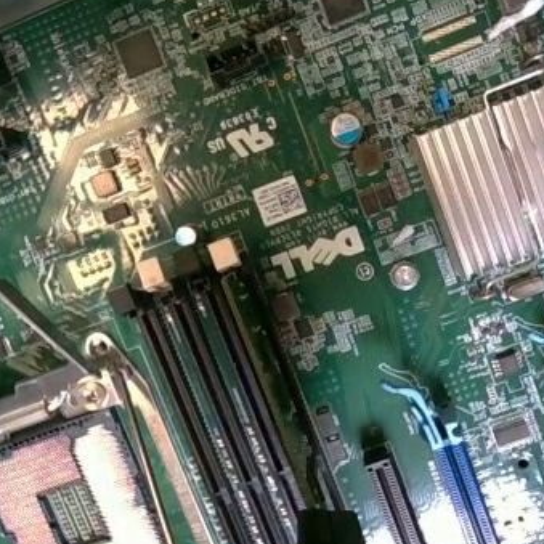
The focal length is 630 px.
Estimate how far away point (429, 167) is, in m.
0.171
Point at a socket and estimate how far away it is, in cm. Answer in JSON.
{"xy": [64, 517], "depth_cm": 19.9}
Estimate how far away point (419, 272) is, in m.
0.183
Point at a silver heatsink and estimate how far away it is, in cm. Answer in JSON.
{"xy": [506, 190], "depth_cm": 16.8}
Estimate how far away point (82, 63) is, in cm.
18.2
